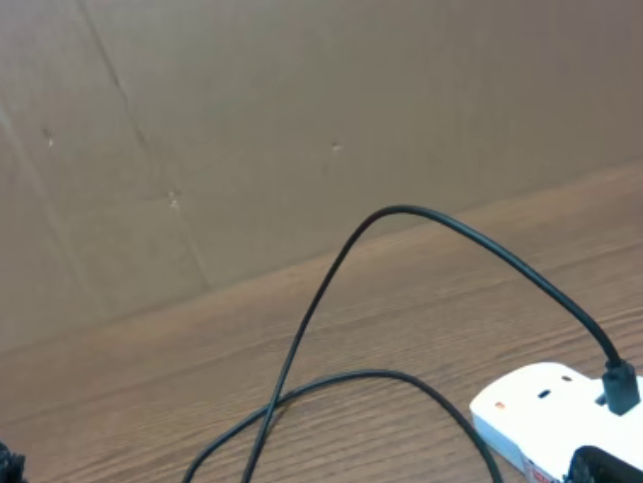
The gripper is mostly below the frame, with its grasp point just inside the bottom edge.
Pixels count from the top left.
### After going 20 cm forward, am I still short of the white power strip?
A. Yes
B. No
B. No

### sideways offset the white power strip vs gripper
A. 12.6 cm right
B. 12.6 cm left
A. 12.6 cm right

